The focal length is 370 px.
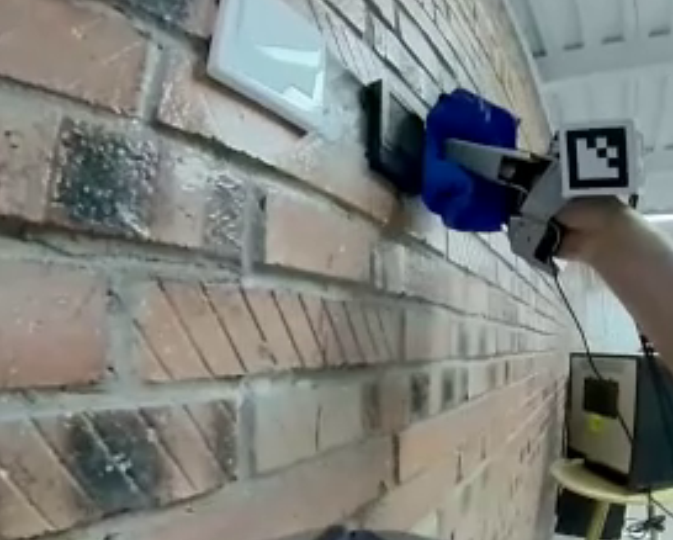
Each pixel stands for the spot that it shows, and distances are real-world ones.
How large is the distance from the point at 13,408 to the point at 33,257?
58 mm

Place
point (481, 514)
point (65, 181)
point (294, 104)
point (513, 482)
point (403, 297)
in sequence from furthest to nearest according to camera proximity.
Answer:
point (513, 482) → point (481, 514) → point (403, 297) → point (294, 104) → point (65, 181)

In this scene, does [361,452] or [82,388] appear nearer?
[82,388]

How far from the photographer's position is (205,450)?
0.557 ft

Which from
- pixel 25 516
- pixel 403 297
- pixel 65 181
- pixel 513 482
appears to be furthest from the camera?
pixel 513 482

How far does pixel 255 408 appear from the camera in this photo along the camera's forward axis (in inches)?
7.86

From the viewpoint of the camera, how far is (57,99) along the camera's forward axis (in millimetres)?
136

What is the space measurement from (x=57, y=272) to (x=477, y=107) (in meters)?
0.377

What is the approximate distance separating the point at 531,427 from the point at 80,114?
1.170 m

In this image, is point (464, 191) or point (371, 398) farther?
point (464, 191)

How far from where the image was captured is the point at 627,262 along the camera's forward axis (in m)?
0.307

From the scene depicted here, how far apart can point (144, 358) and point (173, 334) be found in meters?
0.019

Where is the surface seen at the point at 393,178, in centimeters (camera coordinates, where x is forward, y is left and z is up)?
(34.7, -5.2, 8.5)

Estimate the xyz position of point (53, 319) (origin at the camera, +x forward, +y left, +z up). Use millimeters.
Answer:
(126, 112, -15)

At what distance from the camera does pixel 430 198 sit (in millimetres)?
387

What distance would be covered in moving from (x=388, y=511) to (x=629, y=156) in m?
0.390

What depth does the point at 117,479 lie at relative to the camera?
0.131 meters

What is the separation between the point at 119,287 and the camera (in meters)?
0.150

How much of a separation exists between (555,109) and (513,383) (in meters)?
2.485

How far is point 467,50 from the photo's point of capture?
658mm

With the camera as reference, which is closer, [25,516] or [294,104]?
[25,516]

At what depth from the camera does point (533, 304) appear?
988mm

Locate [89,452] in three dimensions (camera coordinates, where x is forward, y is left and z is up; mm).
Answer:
(126, 104, -72)
